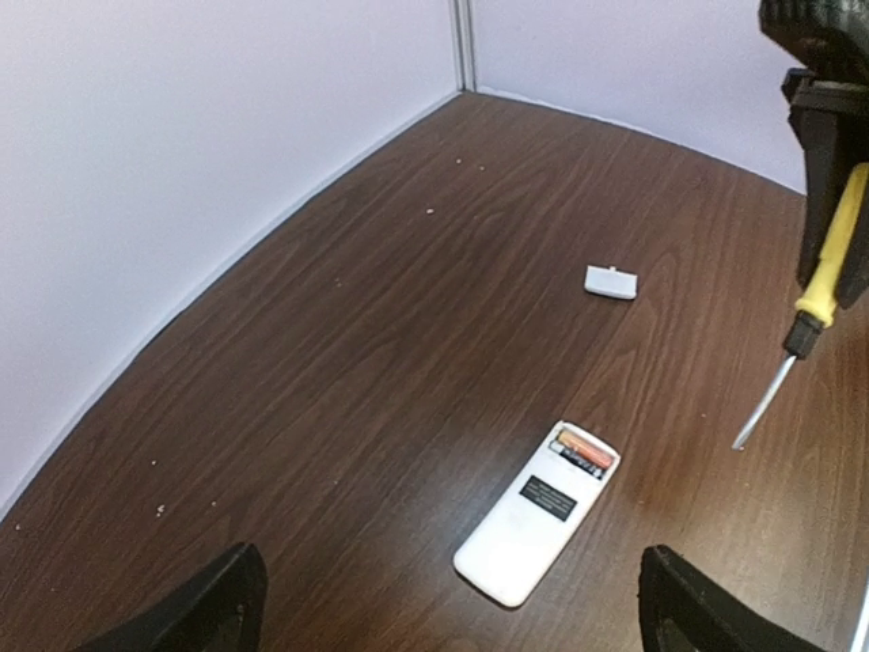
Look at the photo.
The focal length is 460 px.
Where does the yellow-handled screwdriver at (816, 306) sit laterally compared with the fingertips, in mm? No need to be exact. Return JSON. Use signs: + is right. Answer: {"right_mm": 152}
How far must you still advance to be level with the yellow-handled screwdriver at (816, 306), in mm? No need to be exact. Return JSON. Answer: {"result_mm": 79}
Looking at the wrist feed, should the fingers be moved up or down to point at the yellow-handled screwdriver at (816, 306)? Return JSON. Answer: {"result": "up"}
